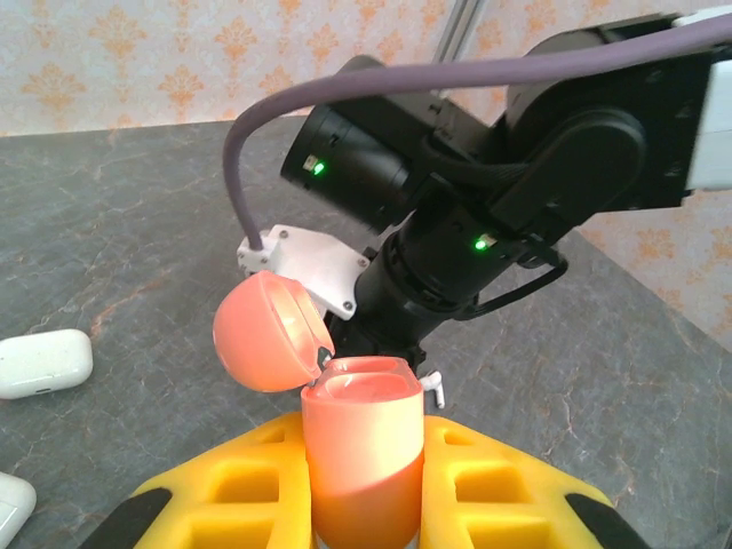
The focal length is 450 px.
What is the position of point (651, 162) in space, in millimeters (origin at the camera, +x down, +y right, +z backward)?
(-42, 109, -167)

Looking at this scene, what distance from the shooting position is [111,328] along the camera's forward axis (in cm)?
35.2

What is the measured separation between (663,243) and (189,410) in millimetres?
684

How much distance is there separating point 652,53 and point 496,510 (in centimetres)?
14.4

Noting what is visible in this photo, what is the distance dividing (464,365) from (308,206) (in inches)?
10.15

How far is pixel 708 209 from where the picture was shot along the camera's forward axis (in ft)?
2.010

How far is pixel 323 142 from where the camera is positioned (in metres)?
0.202

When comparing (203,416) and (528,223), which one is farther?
(203,416)

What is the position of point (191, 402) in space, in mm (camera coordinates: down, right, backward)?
(94, -125, -331)

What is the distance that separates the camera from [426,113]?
19.8 centimetres

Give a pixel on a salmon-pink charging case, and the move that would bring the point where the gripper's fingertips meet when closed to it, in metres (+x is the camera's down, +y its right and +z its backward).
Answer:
(360, 440), offset (-0.010, -0.001, 0.025)

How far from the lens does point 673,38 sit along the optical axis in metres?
0.138

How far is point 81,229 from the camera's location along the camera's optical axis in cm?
41.3

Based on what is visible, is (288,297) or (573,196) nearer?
(288,297)

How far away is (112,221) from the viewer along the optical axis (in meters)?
0.431

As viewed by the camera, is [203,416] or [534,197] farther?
[203,416]

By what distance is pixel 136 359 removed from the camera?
0.341 metres

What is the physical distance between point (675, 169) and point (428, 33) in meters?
0.734
